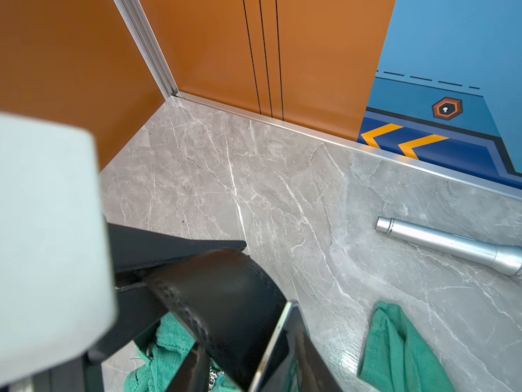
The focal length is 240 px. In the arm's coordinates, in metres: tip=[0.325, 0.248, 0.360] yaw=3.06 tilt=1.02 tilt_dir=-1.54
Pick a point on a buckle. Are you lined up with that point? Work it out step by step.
Buckle: pixel (273, 352)
Spot straight below the gripper: (254, 345)
Error right in the picture ≈ 0.008 m
Error up in the picture ≈ -0.002 m
Picture right, in the arm's axes = (cos(yaw), sin(yaw)) = (cos(3.06), sin(3.06)) = (-0.997, 0.082)
Picture up, in the arm's axes = (-sin(yaw), cos(yaw)) = (-0.082, -0.997)
Move = error right * picture right + error up * picture up = 0.008 * (-0.997, 0.082) + (-0.002) * (-0.082, -0.997) = (-0.008, 0.003) m
Goal = tip + move = (0.325, 0.248) + (-0.008, 0.003) = (0.317, 0.251) m
Length of the move = sqrt((-0.008)^2 + 0.003^2) = 0.009 m
Lined up (within 0.02 m)? 0.009 < 0.02, so yes
